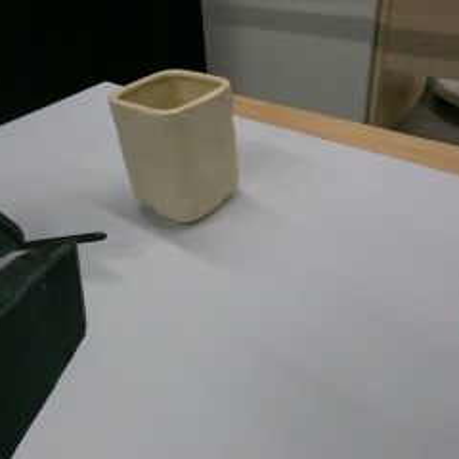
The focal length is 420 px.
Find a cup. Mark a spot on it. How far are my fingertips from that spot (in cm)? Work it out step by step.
Where the fingertips would meet: at (269, 261), depth ≈ 11.2 cm
Cup: at (188, 113), depth ≈ 30.3 cm
Ahead = object depth − fingertip depth = 30.3 − 11.2 = 19.1 cm
Right of the fingertips ≈ -4.3 cm
Down from the fingertips ≈ -9.3 cm
Total distance = √(ahead² + right² + down²) = √(19.1² + (-4.3)² + (-9.3)²) = 21.7 cm
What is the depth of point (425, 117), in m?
1.81
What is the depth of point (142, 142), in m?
0.32
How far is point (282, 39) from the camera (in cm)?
152.7
